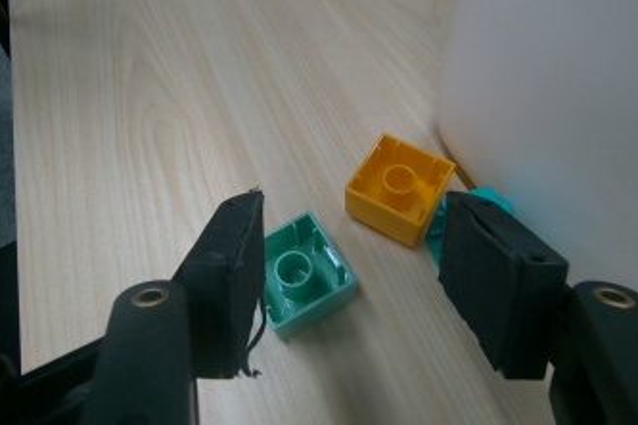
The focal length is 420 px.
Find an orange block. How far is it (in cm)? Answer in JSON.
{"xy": [395, 186], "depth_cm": 16.6}
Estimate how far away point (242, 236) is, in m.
0.08
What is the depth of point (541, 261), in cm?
6.4
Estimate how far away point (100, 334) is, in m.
0.16
